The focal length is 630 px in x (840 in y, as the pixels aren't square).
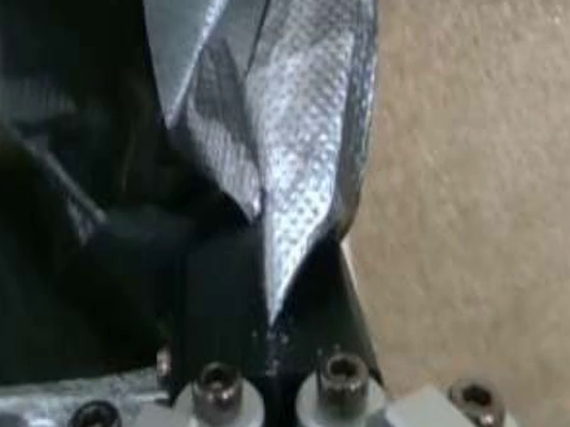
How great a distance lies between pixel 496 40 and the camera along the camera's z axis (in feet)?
1.782

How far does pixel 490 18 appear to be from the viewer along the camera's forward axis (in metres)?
0.553

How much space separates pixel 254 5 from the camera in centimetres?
12.5

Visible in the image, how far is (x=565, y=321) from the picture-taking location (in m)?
0.443

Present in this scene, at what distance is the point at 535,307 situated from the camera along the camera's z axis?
0.450 m

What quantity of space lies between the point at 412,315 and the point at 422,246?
0.043 metres

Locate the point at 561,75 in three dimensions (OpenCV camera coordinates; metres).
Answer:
(0.213, -0.082, 0.516)

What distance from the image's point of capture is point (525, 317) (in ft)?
1.475

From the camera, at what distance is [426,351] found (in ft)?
1.504

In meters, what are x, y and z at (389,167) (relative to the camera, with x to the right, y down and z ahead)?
(0.083, -0.029, 0.527)

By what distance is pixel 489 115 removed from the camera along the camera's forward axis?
51.7 centimetres

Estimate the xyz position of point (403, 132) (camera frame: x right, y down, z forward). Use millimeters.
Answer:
(96, -51, 536)

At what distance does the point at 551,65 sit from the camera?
0.522 meters
